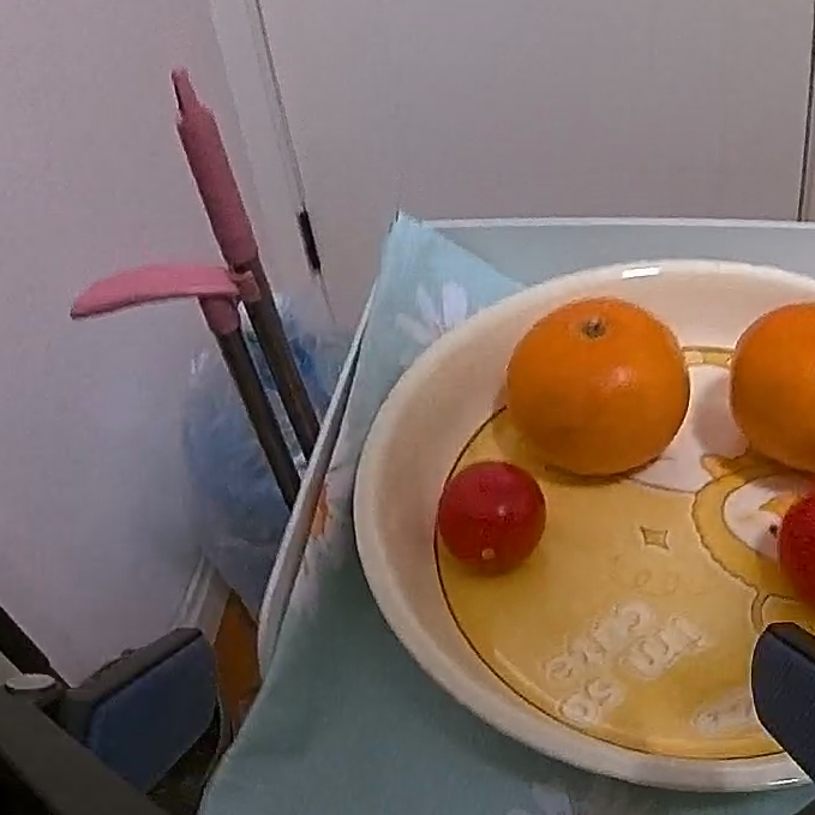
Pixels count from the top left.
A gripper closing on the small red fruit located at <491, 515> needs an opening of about 3.1 centimetres.
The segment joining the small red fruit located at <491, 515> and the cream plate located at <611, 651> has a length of 5.0 centimetres.
